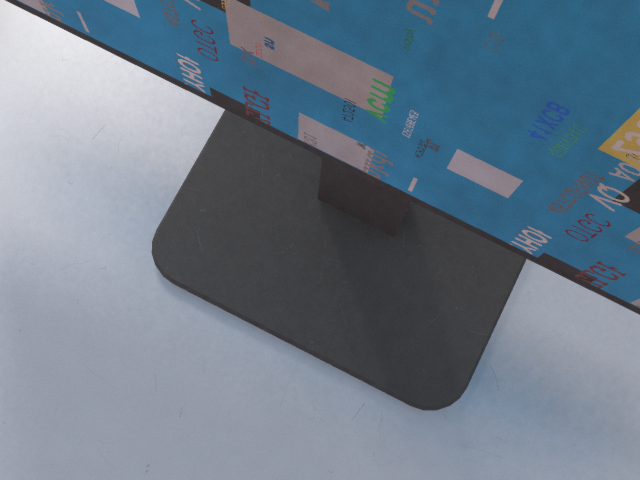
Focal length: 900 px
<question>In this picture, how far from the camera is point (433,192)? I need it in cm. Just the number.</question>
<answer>43.2</answer>
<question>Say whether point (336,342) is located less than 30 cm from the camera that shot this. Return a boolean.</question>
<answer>False</answer>
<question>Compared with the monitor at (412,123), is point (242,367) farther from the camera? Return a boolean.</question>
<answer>True</answer>
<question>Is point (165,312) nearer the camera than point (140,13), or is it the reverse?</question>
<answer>point (140,13)</answer>
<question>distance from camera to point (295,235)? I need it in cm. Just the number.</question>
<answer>57.4</answer>
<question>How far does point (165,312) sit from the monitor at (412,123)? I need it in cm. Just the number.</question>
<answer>26.1</answer>
